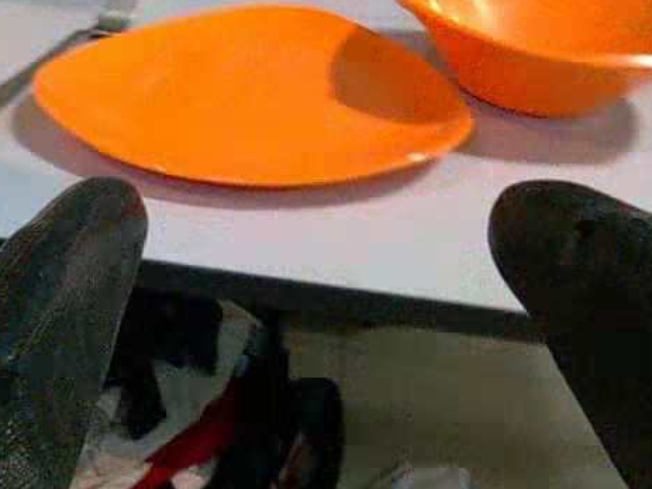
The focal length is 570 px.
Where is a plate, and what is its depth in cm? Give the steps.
Position in the image: (324, 112)
Edge pixels: (35, 95), (459, 95)
Size in pixels = 459 - 35 = 424 px
Physical size ≈ 21.6 cm
Distance = focal length * physical size / size in pixels = 570 * 21.6 / 424 = 29.0 cm
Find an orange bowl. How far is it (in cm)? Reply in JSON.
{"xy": [499, 19], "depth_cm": 39.4}
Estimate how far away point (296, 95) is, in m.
0.322
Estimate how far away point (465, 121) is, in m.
0.276
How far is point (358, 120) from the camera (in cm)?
29.8
